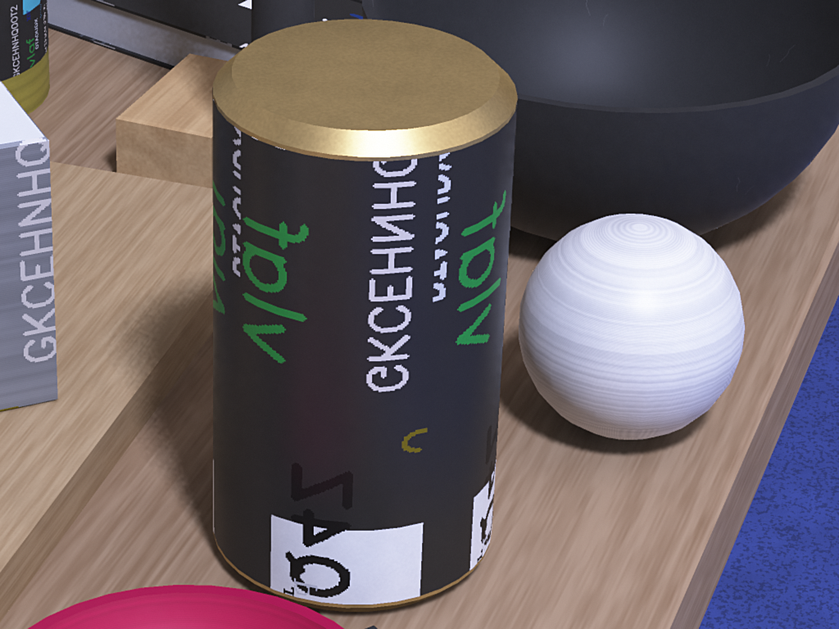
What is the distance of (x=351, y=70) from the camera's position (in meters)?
0.586

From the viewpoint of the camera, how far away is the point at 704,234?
2.588ft

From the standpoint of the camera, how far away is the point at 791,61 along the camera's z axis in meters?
0.815

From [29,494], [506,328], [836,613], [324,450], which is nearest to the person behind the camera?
[324,450]

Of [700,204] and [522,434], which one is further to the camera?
[700,204]

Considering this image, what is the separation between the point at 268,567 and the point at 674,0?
0.296m

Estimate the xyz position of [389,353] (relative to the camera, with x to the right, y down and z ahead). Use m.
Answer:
(-0.006, 0.008, 0.583)

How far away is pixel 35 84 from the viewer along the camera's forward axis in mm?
842

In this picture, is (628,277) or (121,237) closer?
(628,277)

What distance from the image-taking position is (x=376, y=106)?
0.571 meters

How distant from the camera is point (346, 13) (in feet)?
2.884

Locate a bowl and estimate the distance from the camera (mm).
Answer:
(651, 69), 842 mm

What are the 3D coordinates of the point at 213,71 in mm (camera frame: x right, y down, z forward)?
(-63, -74, 824)

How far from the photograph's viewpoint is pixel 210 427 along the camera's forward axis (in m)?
0.687

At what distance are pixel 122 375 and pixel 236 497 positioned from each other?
0.079 meters

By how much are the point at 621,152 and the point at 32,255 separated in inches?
6.52

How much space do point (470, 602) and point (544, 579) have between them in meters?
0.020

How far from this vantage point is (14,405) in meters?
0.665
